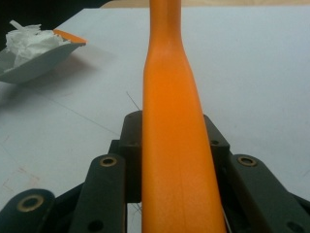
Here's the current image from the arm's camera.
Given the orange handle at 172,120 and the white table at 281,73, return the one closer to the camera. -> The orange handle is in front.
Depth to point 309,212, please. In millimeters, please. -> Close to 63 mm.
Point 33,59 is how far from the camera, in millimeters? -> That's 298 mm.
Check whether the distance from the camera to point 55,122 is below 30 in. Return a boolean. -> True
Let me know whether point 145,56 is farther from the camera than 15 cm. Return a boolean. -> True
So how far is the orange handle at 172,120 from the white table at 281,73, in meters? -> I get 0.204 m.
